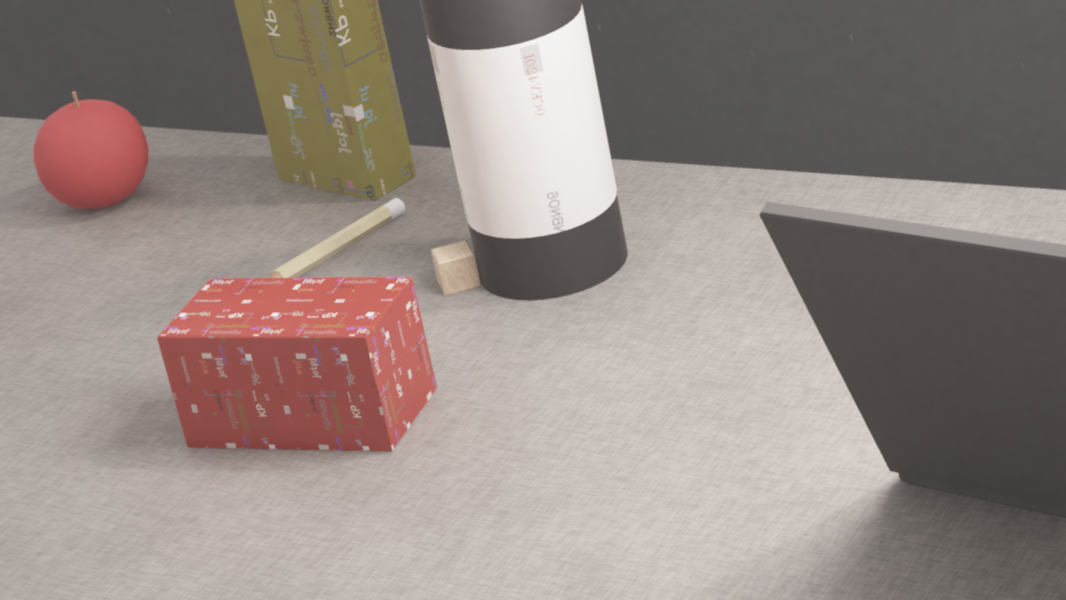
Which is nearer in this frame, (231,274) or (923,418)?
(923,418)

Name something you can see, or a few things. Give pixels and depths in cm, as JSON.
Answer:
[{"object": "pencil", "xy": [340, 240], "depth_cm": 162.4}, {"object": "box", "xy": [299, 363], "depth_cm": 138.4}]

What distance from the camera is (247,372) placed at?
139.9cm

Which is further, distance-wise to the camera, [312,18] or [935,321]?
[312,18]

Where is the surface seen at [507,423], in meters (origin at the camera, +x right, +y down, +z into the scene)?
(-0.013, 0.065, 1.397)

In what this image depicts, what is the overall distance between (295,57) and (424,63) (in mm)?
308

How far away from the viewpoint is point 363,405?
1384 millimetres

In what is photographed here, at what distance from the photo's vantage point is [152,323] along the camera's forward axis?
62.42 inches

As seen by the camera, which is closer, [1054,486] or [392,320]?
[1054,486]

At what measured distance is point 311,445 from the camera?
4.619ft

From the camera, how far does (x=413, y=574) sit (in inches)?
50.44

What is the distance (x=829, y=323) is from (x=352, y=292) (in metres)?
0.316

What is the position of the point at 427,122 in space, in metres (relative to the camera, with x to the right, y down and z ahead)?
(-0.079, -0.133, 1.999)

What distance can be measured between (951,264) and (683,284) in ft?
1.341

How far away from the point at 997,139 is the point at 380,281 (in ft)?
1.713

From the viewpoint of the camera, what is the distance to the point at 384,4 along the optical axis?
196.6cm

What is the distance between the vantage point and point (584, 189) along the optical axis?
1.498 m

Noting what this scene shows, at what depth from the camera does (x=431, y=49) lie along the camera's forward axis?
4.868 ft
